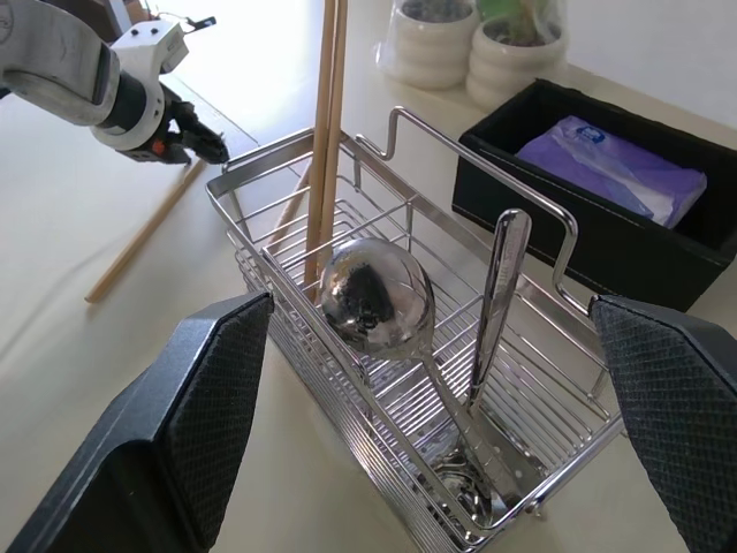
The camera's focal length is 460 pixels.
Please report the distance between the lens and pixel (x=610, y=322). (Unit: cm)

It's about 9.1 cm away.

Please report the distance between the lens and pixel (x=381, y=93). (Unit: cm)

It's about 56.0 cm away.

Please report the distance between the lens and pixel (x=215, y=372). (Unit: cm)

It's about 7.0 cm away.

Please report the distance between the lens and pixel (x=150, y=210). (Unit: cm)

It's about 42.5 cm away.

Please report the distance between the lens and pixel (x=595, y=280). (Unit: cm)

It's about 35.0 cm away.

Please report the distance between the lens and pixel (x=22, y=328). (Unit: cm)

It's about 34.3 cm away.

